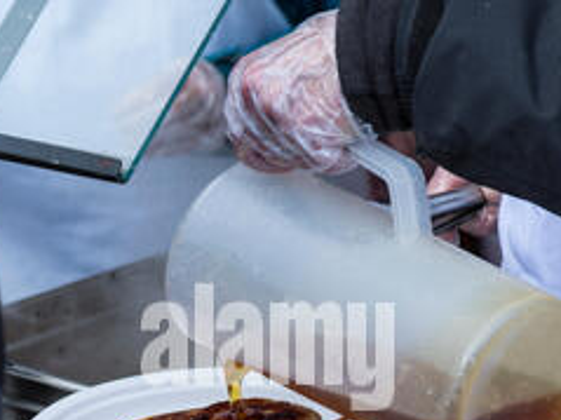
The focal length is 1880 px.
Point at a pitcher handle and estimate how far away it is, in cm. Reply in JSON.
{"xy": [397, 186], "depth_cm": 99.5}
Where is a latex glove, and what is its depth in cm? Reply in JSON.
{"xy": [292, 104], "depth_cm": 102.5}
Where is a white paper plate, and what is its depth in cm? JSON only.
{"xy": [172, 393], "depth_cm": 130.9}
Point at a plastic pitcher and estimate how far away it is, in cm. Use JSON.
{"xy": [379, 313], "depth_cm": 98.6}
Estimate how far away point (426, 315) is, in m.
0.977
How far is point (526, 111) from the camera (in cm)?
94.8
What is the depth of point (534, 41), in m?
0.957
